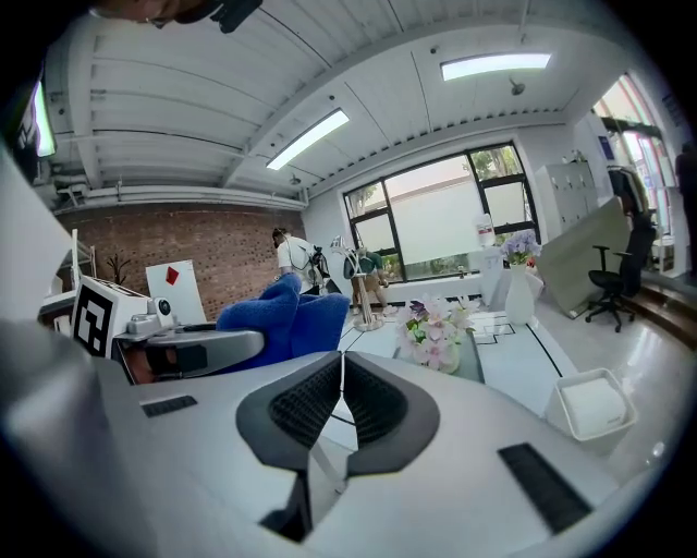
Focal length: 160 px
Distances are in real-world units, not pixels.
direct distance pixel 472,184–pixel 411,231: 1.43 m.
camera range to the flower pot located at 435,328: 0.31 m.
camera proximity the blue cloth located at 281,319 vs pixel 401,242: The blue cloth located at 281,319.
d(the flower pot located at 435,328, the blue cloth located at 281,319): 0.30 m.
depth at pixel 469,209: 2.41 m.
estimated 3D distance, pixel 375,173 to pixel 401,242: 1.44 m.
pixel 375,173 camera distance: 2.87 m.
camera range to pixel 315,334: 0.15 m.
